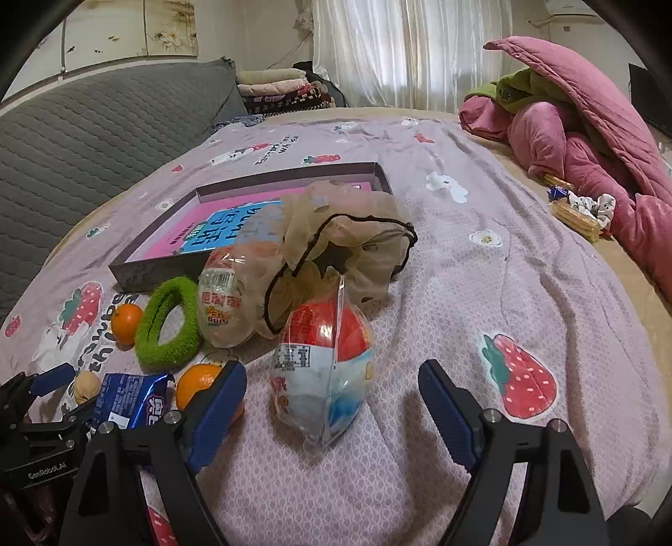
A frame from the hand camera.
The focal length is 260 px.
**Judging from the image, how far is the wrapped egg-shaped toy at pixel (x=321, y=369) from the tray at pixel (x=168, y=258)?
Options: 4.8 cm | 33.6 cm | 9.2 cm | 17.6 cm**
17.6 cm

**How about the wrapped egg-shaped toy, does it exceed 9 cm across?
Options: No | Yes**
No

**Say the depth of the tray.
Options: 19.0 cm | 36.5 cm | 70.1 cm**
19.0 cm

